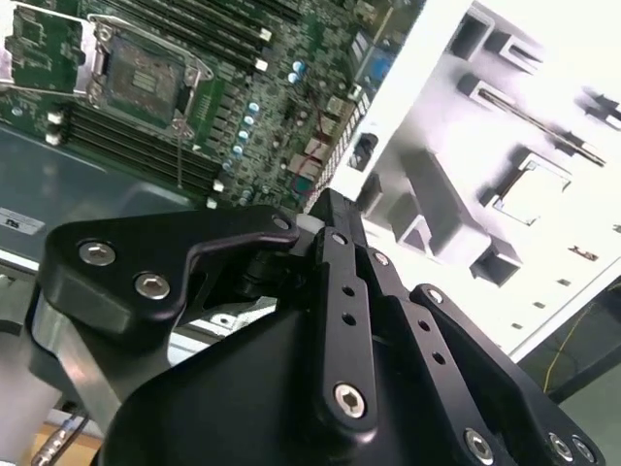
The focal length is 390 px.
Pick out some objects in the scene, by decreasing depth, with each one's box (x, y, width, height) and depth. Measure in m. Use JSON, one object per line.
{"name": "green computer motherboard", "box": [0, 0, 413, 212], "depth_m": 0.330}
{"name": "square processor chip", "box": [104, 36, 81, 92], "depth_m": 0.321}
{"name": "thin metal rod tool", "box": [479, 89, 127, 78], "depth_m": 0.314}

